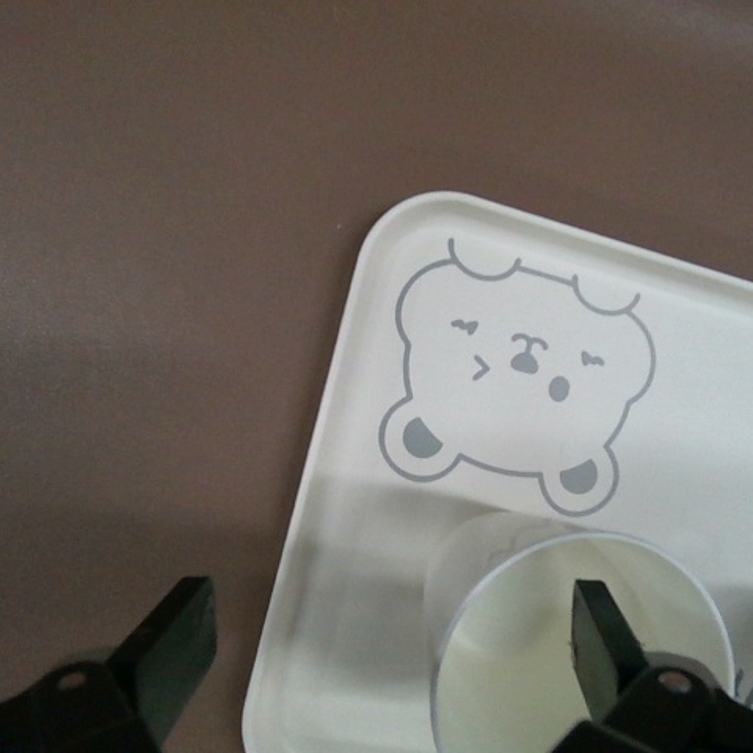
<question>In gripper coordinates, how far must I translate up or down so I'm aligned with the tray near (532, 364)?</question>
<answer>Up 0.063 m.</answer>
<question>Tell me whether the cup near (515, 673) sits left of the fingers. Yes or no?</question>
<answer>No.</answer>
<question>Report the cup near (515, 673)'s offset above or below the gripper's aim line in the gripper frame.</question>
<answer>Down 0.049 m.</answer>
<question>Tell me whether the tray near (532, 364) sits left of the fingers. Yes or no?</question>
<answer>No.</answer>
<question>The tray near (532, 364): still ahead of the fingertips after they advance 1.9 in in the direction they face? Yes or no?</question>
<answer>Yes.</answer>
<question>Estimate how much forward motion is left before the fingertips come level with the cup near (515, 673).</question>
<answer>0.054 m.</answer>
